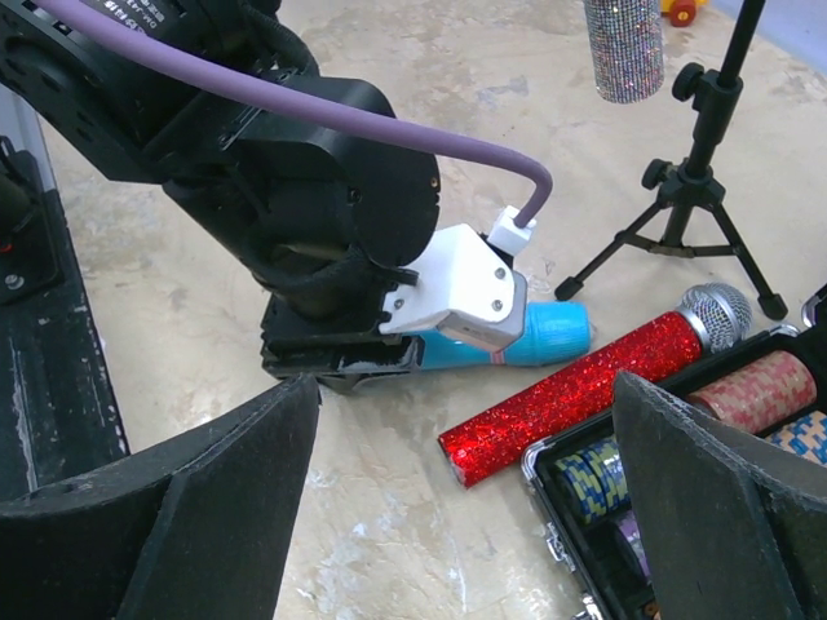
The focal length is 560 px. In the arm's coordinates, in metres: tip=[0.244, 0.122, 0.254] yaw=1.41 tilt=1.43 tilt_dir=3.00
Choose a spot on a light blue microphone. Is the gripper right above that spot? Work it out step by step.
Light blue microphone: at (553, 342)
Spot straight below the gripper: (497, 586)
Gap right in the picture ≈ 0.045 m
Gap up in the picture ≈ 0.143 m
Picture right, in the arm's axes = (cos(yaw), sin(yaw)) = (cos(1.41), sin(1.41)) = (0.160, 0.987)
Picture up, in the arm's axes = (-sin(yaw), cos(yaw)) = (-0.987, 0.160)
Move = gap right × picture right + gap up × picture up = 0.045 × (0.160, 0.987) + 0.143 × (-0.987, 0.160) = (-0.134, 0.067) m
Goal = tip + move = (0.244, 0.122) + (-0.134, 0.067) = (0.110, 0.189) m
Length of the move = √((-0.134)² + 0.067²) = 0.150 m
Lined up (within 0.02 m)? 0.150 ≥ 0.02, so no
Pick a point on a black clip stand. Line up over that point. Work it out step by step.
Black clip stand: at (690, 190)
Spot straight below the gripper: (497, 586)
Gap right in the picture ≈ 0.140 m
Gap up in the picture ≈ 0.220 m
Picture right, in the arm's axes = (cos(yaw), sin(yaw)) = (cos(1.41), sin(1.41)) = (0.160, 0.987)
Picture up, in the arm's axes = (-sin(yaw), cos(yaw)) = (-0.987, 0.160)
Move = gap right × picture right + gap up × picture up = 0.140 × (0.160, 0.987) + 0.220 × (-0.987, 0.160) = (-0.195, 0.173) m
Goal = tip + move = (0.244, 0.122) + (-0.195, 0.173) = (0.049, 0.295) m
Length of the move = √((-0.195)² + 0.173²) = 0.261 m
Lined up to begin with (within 0.02 m)? 0.261 ≥ 0.02, so no
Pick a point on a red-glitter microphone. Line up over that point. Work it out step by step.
Red-glitter microphone: at (708, 323)
Spot straight below the gripper: (497, 586)
Gap right in the picture ≈ 0.147 m
Gap up in the picture ≈ 0.148 m
Picture right, in the arm's axes = (cos(yaw), sin(yaw)) = (cos(1.41), sin(1.41)) = (0.160, 0.987)
Picture up, in the arm's axes = (-sin(yaw), cos(yaw)) = (-0.987, 0.160)
Move = gap right × picture right + gap up × picture up = 0.147 × (0.160, 0.987) + 0.148 × (-0.987, 0.160) = (-0.123, 0.169) m
Goal = tip + move = (0.244, 0.122) + (-0.123, 0.169) = (0.121, 0.291) m
Length of the move = √((-0.123)² + 0.169²) = 0.209 m
Lined up to begin with (within 0.02 m)? 0.209 ≥ 0.02, so no
